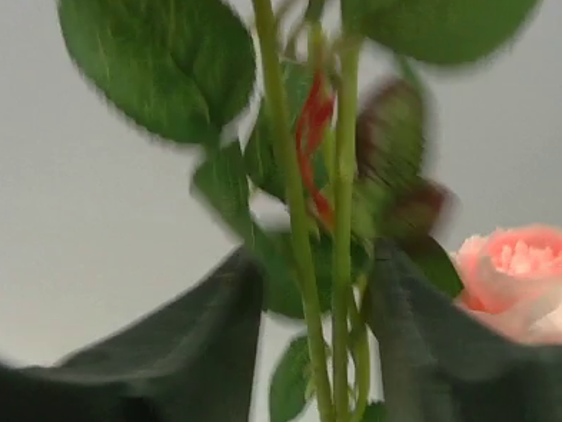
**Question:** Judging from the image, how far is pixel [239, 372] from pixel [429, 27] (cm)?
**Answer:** 8

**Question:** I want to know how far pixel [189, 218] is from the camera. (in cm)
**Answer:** 53

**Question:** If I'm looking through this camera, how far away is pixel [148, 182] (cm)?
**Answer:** 52

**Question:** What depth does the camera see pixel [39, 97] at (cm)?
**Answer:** 51

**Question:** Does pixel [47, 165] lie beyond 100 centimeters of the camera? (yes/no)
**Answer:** No

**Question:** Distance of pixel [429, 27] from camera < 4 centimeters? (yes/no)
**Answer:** No

